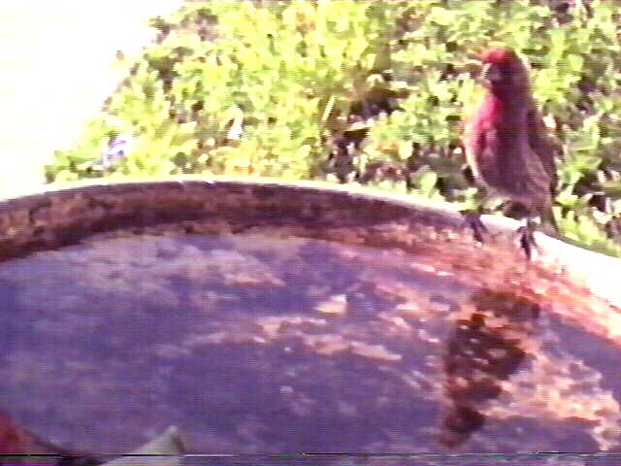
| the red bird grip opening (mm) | 48 |
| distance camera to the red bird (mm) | 1017 |
